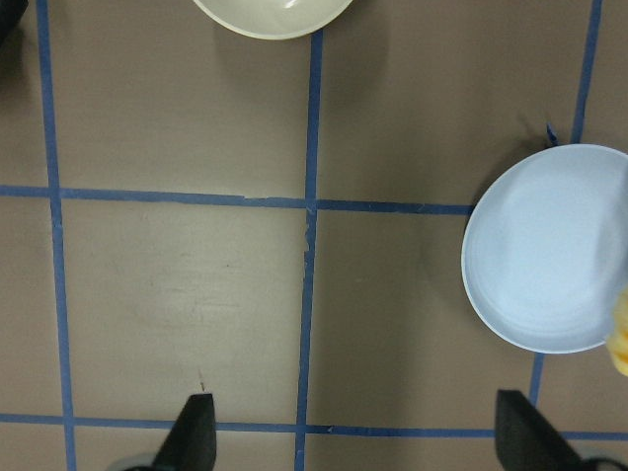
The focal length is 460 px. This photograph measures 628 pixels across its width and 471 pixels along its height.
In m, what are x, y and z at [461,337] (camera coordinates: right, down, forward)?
(0.150, 0.103, 0.464)

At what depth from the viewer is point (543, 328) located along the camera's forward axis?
0.452m

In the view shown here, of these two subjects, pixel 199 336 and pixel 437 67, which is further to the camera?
pixel 199 336

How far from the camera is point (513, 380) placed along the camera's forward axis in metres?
0.475

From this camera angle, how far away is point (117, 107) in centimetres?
41.6

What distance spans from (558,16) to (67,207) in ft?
1.579

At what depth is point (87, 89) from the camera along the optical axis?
41.3cm

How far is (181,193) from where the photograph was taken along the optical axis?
432mm

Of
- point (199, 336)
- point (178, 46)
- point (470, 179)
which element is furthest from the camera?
point (199, 336)

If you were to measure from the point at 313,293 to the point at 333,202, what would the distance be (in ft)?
0.303

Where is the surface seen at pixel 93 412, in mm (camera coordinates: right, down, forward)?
(-229, 184, 476)

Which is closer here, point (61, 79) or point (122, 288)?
point (61, 79)

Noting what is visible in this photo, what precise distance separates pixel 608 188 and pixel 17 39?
0.556 m

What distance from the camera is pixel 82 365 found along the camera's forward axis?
0.465m

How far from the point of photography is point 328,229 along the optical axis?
1.446 ft

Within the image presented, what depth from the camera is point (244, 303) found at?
1.491ft

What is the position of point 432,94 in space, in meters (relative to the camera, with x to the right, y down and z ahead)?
(0.108, -0.129, 0.417)

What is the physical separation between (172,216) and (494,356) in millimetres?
352

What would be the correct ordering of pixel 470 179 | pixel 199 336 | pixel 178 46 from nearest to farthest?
pixel 178 46, pixel 470 179, pixel 199 336

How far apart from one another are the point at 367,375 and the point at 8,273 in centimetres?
36.9

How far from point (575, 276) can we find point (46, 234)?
0.515m

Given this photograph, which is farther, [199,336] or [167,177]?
[199,336]

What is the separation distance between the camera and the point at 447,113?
1.380 ft
